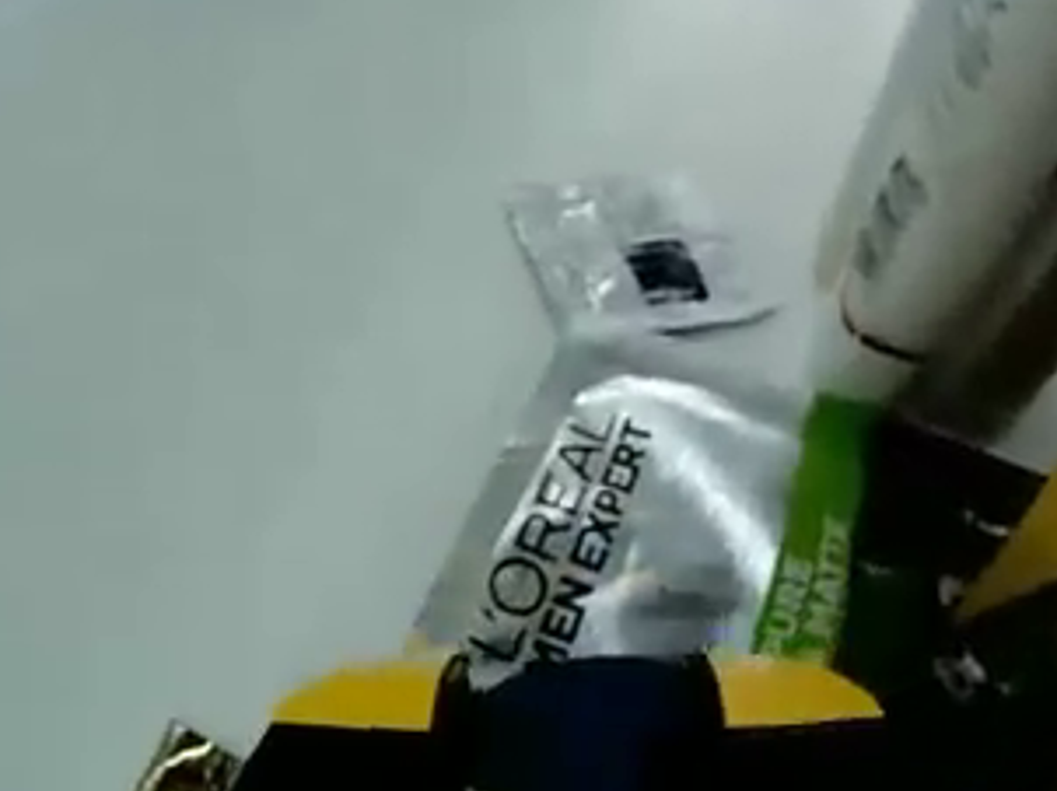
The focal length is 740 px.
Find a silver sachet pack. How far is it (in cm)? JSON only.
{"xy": [617, 537], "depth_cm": 15.4}
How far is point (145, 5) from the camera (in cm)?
29.9
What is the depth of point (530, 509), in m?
0.16
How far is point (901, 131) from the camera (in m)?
0.15
